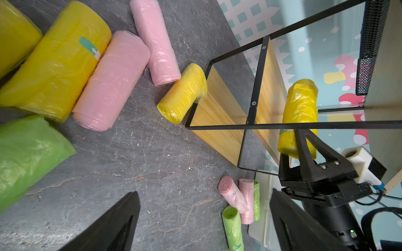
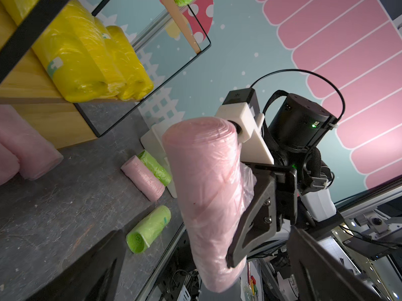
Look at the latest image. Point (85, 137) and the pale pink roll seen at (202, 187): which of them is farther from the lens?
Point (85, 137).
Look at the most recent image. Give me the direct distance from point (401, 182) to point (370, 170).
8.7 cm.
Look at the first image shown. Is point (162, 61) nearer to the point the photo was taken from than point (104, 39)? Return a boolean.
False
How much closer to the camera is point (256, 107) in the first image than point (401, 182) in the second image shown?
35.0 cm.
